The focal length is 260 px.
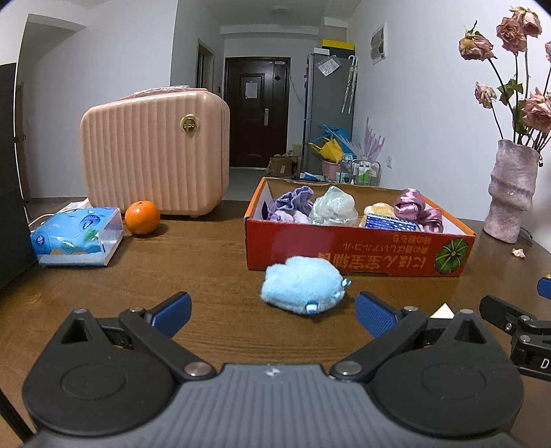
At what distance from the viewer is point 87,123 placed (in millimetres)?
375

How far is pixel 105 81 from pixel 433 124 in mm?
3148

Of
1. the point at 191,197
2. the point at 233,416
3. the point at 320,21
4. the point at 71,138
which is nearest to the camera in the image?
the point at 233,416

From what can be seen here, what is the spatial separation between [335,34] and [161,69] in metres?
2.392

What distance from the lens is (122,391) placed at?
0.044 m

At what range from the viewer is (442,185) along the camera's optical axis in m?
1.063

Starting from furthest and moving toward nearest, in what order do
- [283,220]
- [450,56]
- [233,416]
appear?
[450,56]
[283,220]
[233,416]

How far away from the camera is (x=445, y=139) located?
1009 mm

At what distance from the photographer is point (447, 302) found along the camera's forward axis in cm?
26.4

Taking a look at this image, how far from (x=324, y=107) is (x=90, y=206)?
276.2 cm

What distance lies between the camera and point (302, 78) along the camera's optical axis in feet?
13.191

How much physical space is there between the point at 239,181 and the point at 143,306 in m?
3.641

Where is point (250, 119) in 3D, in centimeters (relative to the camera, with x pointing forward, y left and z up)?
(436.6, 43.9, 201.8)

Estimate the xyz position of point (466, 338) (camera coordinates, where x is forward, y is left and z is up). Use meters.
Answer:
(0.076, -0.078, -0.043)

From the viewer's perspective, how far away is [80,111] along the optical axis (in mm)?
2210

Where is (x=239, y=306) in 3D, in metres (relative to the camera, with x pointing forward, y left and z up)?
(0.263, 0.036, -0.079)

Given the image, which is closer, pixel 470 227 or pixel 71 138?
pixel 470 227

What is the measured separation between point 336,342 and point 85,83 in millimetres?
3492

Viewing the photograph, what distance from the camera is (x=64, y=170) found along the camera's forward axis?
2512mm

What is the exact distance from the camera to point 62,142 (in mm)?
2351

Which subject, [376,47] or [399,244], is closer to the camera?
[399,244]

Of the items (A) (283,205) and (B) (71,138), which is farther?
(B) (71,138)

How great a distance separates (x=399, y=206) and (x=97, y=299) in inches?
17.92
